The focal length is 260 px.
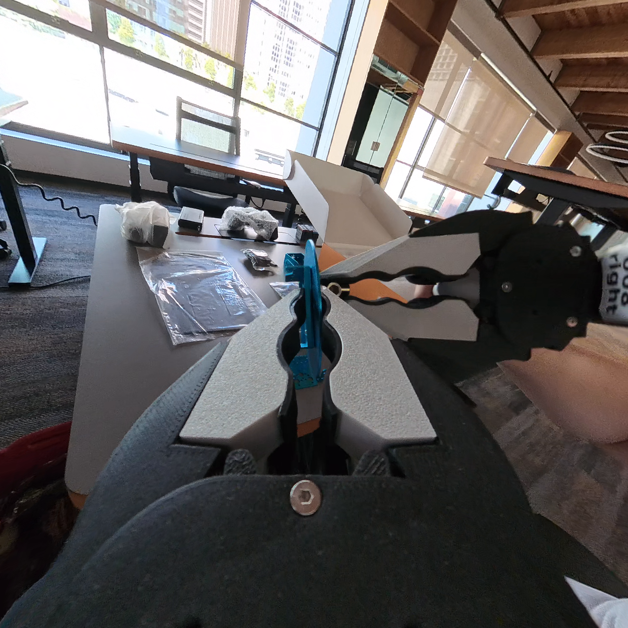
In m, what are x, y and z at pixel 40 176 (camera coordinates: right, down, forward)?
(-2.575, -1.296, 2.477)

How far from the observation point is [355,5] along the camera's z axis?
3040 mm

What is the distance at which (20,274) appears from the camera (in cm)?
133.6

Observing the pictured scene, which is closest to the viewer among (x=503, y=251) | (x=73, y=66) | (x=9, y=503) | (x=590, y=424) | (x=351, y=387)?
(x=351, y=387)

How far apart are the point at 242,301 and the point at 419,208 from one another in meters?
3.188

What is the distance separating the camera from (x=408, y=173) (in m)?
4.972

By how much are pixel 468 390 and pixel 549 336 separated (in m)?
1.807

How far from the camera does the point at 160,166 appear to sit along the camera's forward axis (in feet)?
4.210

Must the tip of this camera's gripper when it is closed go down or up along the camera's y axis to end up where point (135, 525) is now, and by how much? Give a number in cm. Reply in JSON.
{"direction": "down", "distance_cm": 5.2}

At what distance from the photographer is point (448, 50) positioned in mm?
3717

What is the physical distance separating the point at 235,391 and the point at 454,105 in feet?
19.519

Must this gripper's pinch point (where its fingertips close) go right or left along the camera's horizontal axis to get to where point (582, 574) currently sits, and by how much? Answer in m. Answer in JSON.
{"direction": "right", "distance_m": 0.351}

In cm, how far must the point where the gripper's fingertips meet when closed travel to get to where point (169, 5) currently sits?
385.4

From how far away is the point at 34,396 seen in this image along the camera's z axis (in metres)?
0.919

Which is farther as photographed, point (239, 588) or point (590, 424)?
point (590, 424)

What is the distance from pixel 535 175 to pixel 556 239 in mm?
1389

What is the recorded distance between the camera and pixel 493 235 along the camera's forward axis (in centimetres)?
15.4

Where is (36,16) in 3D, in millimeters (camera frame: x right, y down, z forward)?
(-2232, -2397, 2121)

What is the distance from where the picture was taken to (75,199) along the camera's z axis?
2.330 meters

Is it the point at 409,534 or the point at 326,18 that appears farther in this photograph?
the point at 326,18

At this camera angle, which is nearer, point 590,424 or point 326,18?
point 590,424

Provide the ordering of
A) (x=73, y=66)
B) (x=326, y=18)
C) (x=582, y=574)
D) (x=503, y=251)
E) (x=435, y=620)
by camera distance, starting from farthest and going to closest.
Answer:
(x=326, y=18), (x=73, y=66), (x=582, y=574), (x=503, y=251), (x=435, y=620)

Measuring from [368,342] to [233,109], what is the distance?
398.1 centimetres

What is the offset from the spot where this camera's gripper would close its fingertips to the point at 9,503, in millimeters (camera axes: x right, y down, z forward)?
(-646, 417, 407)

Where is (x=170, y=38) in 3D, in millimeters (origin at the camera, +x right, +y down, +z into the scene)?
(-1384, -2656, 2536)

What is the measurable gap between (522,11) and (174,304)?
18.918 feet

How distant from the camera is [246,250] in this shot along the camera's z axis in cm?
64.6
